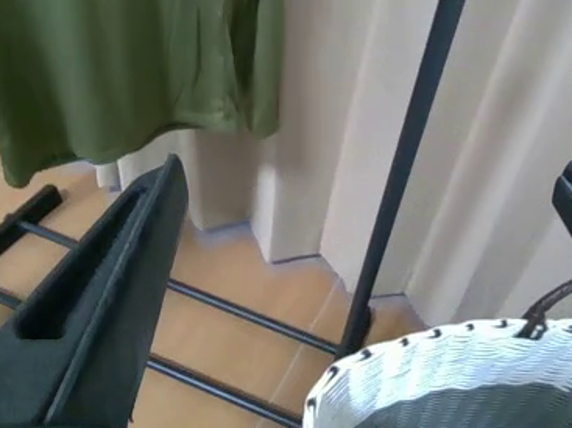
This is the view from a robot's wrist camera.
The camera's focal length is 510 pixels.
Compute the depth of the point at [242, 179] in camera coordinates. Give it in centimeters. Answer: Around 104.6 cm.
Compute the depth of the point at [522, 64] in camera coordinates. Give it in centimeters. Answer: Around 66.5 cm.
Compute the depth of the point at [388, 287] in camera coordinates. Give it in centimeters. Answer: Around 102.8 cm.
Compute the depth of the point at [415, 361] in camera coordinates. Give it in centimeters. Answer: Around 48.6 cm.
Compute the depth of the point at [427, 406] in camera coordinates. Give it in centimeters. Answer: Around 56.7 cm.
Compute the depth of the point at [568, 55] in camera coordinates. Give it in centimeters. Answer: Around 63.7 cm.
